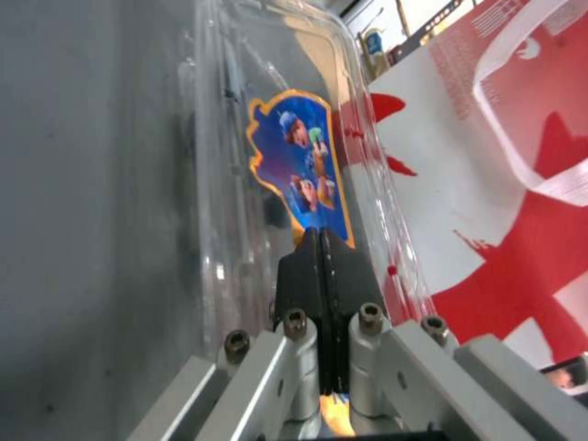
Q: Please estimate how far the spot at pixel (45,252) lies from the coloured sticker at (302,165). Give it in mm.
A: 118
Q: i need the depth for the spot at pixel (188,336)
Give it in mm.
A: 113
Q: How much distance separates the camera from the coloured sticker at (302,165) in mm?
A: 168
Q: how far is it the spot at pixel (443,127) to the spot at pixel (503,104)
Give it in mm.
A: 54
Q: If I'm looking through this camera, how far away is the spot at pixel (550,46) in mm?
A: 258
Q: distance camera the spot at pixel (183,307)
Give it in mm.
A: 115
